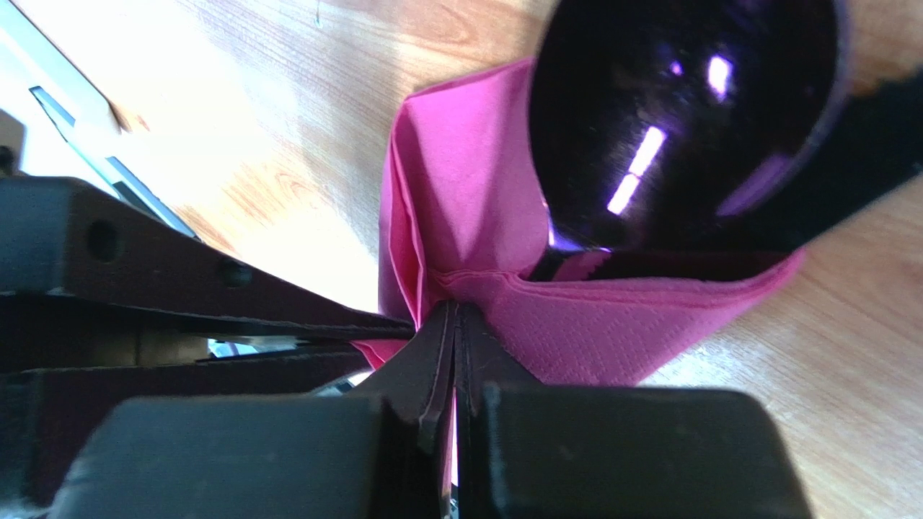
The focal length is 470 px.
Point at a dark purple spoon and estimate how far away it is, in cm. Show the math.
Location: (690, 89)
Endpoints: (530, 140), (820, 140)
Apparent size = 820 − 530 = 290 px
True size ≈ 4.6 cm
Distance from the camera = focal length × true size / apparent size = 470 × 4.6 / 290 = 7.5 cm
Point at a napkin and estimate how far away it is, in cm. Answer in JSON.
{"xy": [591, 332], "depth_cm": 10.5}
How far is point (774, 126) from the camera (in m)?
0.06
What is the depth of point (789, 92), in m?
0.06
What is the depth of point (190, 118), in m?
0.23
